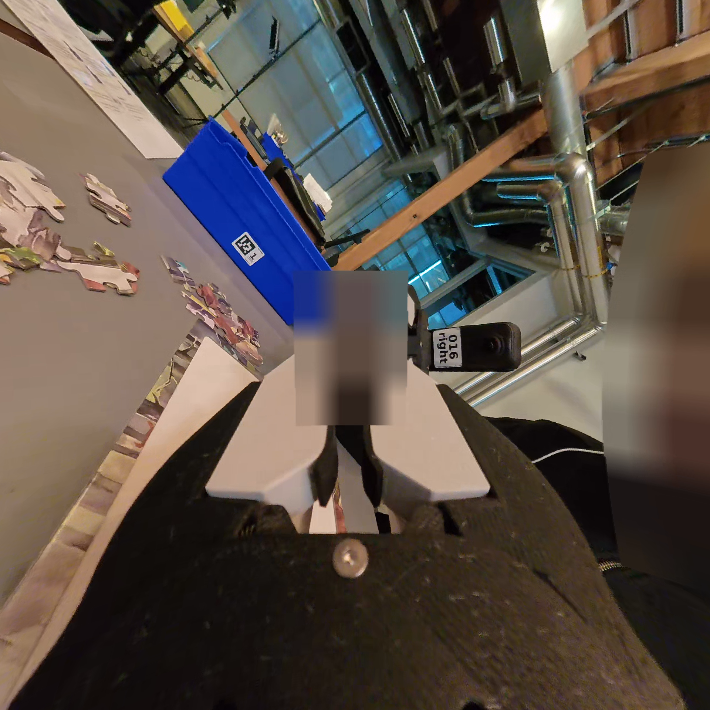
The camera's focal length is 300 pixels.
Comparing the point at (462, 94) with the point at (560, 399), the object at greater depth is the point at (462, 94).
Between the point at (462, 22) and the point at (431, 437), the one that lies farther from the camera is the point at (462, 22).
The direct distance between the point at (462, 94) and the point at (442, 198) works out to 1.8 m.
The point at (688, 632) appears at a camera distance of 0.2 m.
The estimated depth of the point at (442, 198) from the camera is 2.7 m.
The distance separating the point at (560, 399) and the point at (462, 22) is roughly 4.0 m.
In camera coordinates, the point at (328, 23) has a depth of 4.4 m.
